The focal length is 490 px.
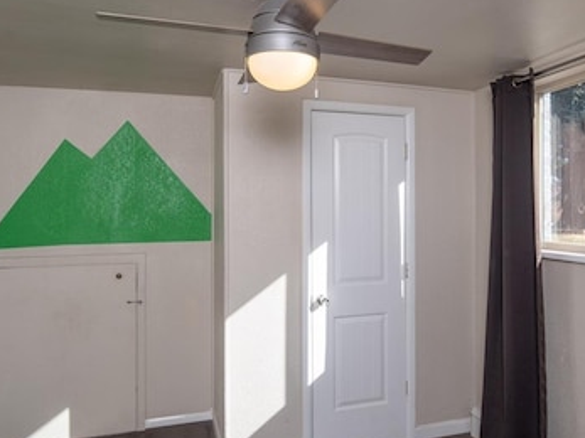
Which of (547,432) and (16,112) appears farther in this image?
(16,112)

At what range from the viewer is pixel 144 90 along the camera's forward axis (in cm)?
334

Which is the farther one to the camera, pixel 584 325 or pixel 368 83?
pixel 368 83

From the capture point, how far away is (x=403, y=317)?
10.2 ft

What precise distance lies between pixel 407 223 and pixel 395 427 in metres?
1.31

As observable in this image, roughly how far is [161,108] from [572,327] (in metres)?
2.92

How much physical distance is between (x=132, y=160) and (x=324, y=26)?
1902mm

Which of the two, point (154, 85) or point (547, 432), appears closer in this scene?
point (547, 432)

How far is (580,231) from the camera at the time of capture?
2.48 meters

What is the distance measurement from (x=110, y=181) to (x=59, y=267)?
2.13ft

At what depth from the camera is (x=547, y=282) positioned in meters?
2.59

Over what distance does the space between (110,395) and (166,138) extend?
5.83 ft

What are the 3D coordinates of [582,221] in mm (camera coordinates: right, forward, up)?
(1546, 2461, -13)

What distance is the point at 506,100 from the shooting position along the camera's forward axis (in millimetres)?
2651

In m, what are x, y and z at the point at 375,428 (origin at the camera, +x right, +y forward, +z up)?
(0.53, 3.09, -1.32)

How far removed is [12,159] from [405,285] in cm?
267

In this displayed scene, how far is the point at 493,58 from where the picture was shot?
247 cm

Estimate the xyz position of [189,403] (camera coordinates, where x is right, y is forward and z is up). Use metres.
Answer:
(-0.71, 3.58, -1.30)

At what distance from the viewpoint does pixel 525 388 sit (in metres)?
2.60

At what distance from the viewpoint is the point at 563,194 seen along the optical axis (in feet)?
8.53

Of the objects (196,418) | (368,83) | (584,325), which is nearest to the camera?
(584,325)

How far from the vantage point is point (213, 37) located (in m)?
2.24

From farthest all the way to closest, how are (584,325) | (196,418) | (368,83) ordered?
(196,418)
(368,83)
(584,325)
